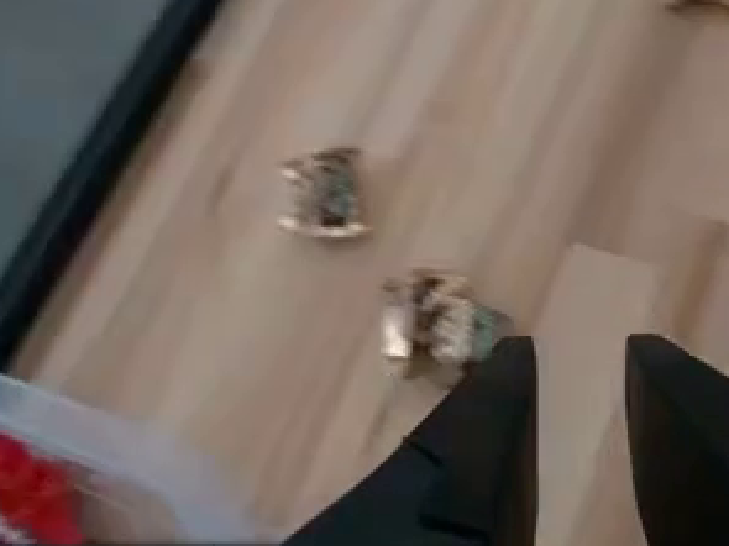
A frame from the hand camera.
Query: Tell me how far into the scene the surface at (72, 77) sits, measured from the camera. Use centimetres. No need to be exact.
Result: 192
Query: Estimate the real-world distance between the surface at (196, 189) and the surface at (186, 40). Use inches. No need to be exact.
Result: 4
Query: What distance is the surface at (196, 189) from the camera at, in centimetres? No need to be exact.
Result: 43
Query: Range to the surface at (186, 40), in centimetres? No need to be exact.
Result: 47
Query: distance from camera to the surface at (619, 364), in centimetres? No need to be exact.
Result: 31
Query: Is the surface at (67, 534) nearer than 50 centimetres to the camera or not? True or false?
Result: true
